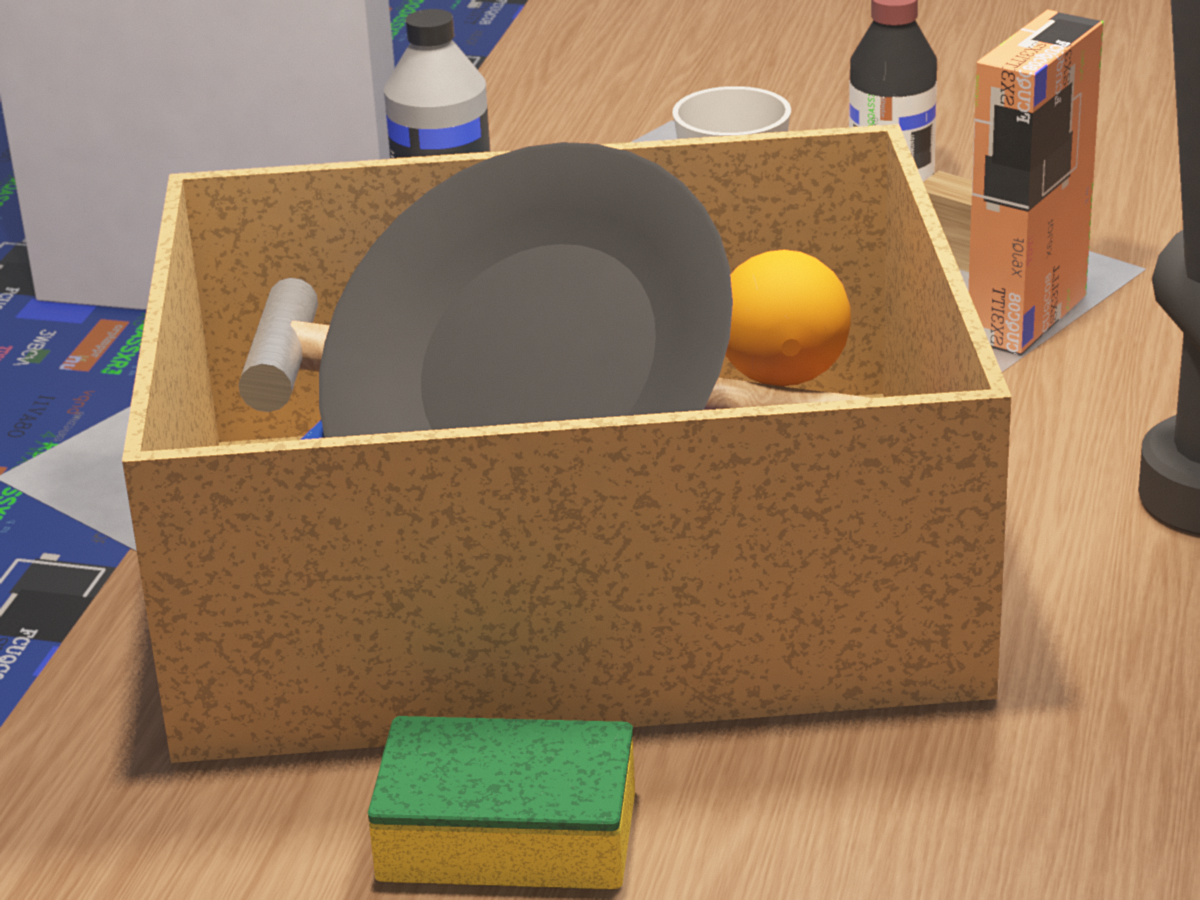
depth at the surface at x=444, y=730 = 1.19 meters.
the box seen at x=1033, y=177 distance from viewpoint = 1.48 meters.
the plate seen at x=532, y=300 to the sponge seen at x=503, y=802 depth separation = 0.17 meters.
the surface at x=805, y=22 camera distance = 2.00 meters.
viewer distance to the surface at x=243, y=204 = 1.41 meters.
